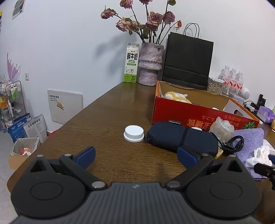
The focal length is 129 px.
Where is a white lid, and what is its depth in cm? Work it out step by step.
Position in the image: (133, 133)
Endpoints: (123, 133), (144, 133)
Size in pixels = 144 - 123 = 21 px
Physical size ≈ 4.2 cm
Depth = focal length * physical size / size in pixels = 129 * 4.2 / 21 = 25.8 cm
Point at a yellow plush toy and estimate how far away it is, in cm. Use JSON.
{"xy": [177, 96], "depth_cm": 38.2}
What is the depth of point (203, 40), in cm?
55.1
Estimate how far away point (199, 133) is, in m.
0.23
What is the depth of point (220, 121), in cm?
24.7
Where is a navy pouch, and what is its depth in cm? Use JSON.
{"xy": [182, 137], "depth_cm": 22.2}
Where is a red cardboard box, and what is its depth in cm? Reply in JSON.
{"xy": [198, 117], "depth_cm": 28.7}
